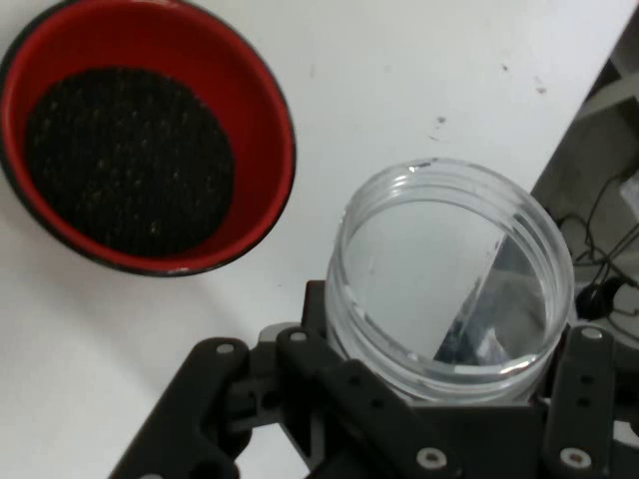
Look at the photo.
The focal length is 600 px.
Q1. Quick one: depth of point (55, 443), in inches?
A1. 12.5

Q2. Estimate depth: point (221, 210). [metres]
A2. 0.356

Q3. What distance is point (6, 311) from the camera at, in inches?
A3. 12.5

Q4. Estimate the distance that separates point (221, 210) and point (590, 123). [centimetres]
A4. 129.1

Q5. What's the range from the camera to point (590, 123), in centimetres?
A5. 142.0

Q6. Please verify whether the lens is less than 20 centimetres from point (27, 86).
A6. no

